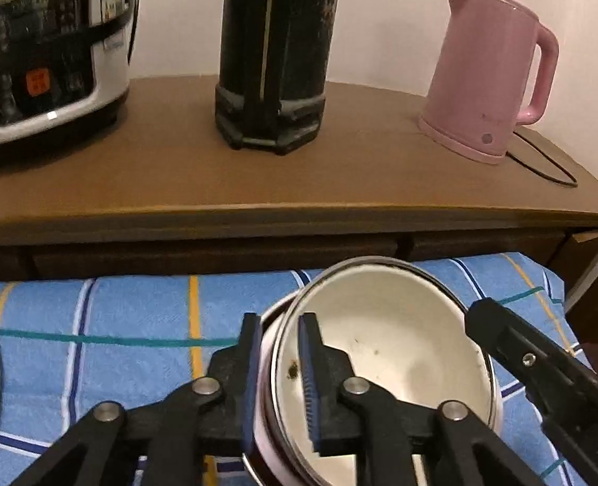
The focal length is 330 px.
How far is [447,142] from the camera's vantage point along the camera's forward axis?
0.38 meters

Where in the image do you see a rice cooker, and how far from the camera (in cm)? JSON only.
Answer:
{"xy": [40, 56], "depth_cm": 16.8}

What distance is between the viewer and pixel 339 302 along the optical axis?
5.87 inches

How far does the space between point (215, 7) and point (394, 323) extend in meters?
0.54

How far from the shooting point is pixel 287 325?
12.8 centimetres

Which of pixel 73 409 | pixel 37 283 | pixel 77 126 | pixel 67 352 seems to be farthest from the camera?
pixel 77 126

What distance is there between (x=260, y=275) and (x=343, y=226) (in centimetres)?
7.5

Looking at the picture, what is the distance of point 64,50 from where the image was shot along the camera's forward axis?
18.2 centimetres

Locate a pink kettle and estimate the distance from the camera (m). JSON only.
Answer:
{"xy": [489, 77], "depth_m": 0.316}

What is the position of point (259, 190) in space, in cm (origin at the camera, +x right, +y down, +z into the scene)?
(-3.0, -4.0, 24.3)

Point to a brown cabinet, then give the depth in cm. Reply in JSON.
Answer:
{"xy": [167, 172], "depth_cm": 24.5}

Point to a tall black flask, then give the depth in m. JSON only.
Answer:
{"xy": [278, 24], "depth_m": 0.205}

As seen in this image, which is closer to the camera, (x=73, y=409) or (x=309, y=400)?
(x=309, y=400)

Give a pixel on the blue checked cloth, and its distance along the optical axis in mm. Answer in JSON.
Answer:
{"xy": [114, 314], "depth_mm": 187}

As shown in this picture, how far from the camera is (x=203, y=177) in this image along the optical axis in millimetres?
245

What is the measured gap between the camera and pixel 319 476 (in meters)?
0.09

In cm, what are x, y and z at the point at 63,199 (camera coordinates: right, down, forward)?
(-18.1, -3.4, 20.0)

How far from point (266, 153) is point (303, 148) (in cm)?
4.0

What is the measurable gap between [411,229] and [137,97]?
1.283ft

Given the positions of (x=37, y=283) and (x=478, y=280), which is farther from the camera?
(x=478, y=280)

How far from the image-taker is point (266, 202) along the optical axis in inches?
9.14

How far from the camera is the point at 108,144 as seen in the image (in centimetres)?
27.1
